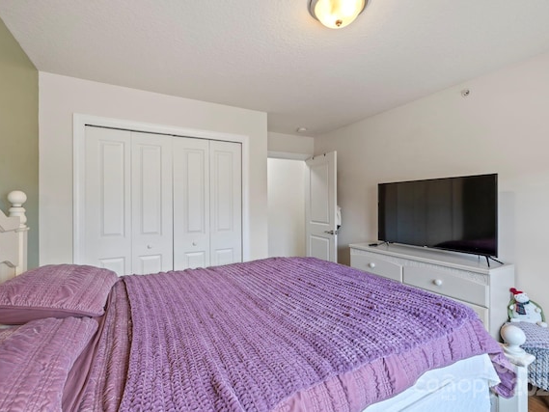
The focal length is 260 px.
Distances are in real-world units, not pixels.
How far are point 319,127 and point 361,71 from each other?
1584 millimetres

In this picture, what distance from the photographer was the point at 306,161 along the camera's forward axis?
402 centimetres

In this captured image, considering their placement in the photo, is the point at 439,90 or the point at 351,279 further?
the point at 439,90

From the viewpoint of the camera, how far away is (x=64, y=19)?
5.09 ft

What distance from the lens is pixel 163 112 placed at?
259cm

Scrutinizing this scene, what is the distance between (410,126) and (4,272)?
349 centimetres

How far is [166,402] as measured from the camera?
61 centimetres

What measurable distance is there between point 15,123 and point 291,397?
2.32m

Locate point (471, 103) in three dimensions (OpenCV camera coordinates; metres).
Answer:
(1.79, -0.93, 2.32)

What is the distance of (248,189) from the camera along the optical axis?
3.03 metres

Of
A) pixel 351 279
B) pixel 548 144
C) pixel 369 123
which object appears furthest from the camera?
pixel 369 123

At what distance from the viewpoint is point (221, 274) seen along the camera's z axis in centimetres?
177

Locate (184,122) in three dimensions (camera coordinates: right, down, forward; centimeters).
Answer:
(-94, -88, 269)

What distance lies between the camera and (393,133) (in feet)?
9.94

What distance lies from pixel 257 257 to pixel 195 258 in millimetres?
729

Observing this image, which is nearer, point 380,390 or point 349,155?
point 380,390

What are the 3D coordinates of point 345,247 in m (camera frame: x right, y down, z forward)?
(1.03, 0.60, 3.68)

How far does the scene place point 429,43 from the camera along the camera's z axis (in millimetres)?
1786

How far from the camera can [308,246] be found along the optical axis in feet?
13.2

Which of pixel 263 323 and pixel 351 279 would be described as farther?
pixel 351 279

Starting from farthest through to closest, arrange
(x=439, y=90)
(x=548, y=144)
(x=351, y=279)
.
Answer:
(x=439, y=90) → (x=548, y=144) → (x=351, y=279)

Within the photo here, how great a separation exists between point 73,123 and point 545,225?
3.87 m

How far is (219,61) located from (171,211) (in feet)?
4.93
